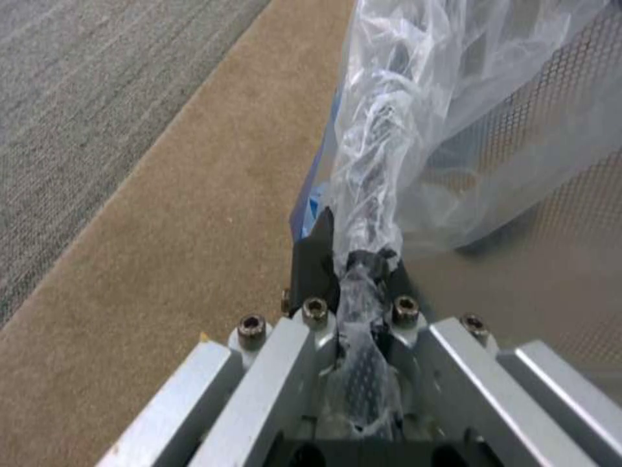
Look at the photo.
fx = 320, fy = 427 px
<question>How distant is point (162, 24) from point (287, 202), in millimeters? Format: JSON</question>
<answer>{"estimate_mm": 383}</answer>
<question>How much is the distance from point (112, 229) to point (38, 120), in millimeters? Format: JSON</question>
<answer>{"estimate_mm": 191}</answer>
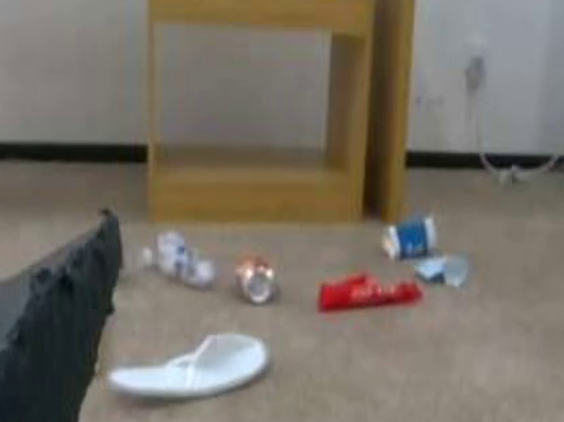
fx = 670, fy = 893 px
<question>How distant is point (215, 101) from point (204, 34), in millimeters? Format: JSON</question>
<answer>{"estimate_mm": 170}</answer>
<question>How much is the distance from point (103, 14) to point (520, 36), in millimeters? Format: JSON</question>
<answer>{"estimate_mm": 1502}</answer>
